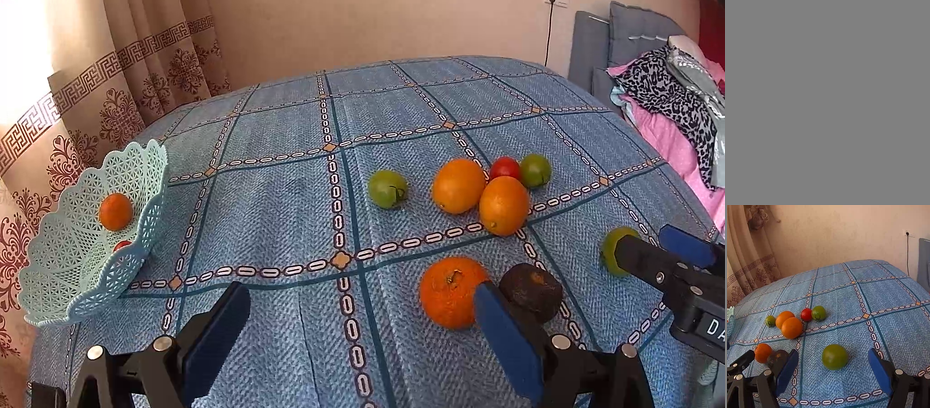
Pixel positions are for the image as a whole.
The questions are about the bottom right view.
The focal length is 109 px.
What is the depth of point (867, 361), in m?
0.132
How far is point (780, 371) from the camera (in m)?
0.073
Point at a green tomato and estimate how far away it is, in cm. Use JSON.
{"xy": [834, 356], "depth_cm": 12.1}
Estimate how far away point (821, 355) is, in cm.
15.7
